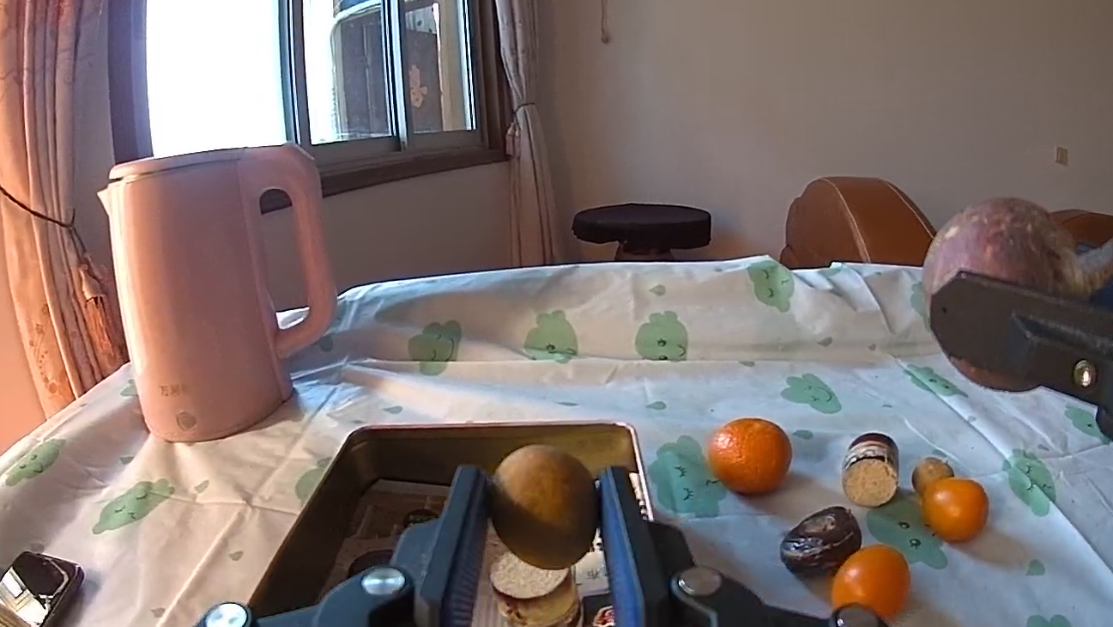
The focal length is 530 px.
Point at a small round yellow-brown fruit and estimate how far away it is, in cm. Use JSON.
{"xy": [545, 508], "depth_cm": 10.9}
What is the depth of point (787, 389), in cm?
36.8
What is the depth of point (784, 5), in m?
1.883
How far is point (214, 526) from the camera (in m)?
0.248
